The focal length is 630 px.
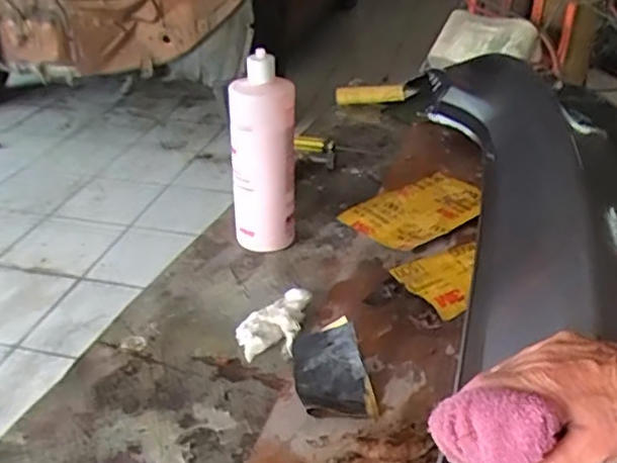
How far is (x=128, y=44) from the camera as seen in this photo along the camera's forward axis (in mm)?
2517

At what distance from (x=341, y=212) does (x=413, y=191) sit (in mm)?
130

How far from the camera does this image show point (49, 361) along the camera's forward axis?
4.906 feet

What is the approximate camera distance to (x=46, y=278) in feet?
5.800

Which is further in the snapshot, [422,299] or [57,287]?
[57,287]

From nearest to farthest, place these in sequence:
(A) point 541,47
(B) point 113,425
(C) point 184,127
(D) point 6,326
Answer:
(B) point 113,425 → (D) point 6,326 → (A) point 541,47 → (C) point 184,127

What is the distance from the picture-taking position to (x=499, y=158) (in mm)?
1024

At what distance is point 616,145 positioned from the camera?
1013mm

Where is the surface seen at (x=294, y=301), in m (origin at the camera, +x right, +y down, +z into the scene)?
(-0.015, 0.079, 0.708)

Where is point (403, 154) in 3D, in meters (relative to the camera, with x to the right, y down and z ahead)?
(0.164, -0.134, 1.092)

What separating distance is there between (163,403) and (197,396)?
0.033 meters

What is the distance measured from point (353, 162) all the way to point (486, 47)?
1444 mm

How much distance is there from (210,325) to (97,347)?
122 mm

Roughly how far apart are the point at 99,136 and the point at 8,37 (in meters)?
0.480

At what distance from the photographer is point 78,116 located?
8.710 feet

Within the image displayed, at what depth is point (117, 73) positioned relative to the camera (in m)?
2.619

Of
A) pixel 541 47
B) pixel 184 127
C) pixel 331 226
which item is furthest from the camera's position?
pixel 184 127

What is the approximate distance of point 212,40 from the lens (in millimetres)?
2510

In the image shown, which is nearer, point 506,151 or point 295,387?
point 295,387

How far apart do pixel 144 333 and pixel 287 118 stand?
30.2cm

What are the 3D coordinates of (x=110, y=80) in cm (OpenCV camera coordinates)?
(-82.2, -62.9, 262.3)

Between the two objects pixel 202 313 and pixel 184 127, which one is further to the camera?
pixel 184 127

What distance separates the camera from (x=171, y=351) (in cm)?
67.3
